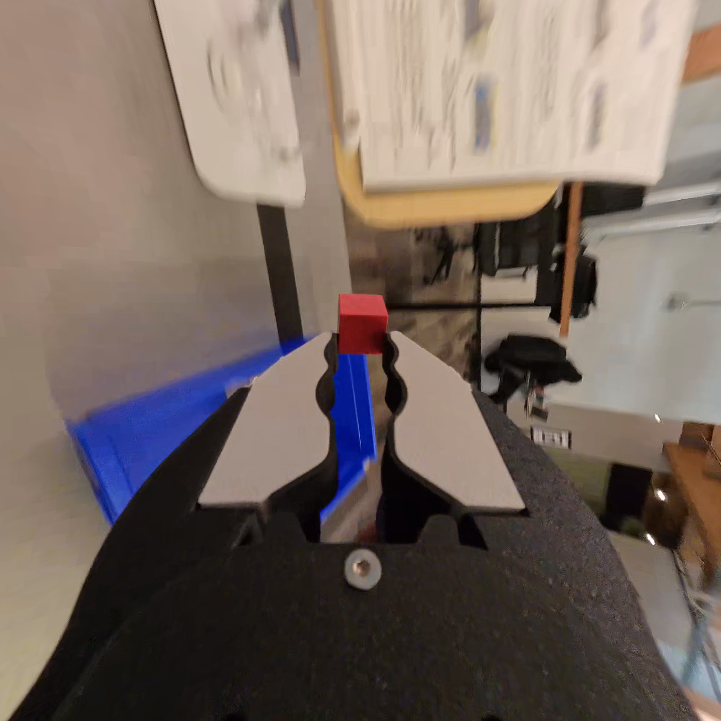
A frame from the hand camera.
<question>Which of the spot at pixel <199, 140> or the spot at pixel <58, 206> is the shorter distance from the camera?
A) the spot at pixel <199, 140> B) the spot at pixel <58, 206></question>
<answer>B)</answer>
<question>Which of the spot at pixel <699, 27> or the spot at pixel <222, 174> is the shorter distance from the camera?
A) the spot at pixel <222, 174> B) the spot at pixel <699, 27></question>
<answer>A)</answer>
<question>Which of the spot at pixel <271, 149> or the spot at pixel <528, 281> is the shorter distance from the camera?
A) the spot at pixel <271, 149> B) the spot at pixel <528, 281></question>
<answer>A)</answer>
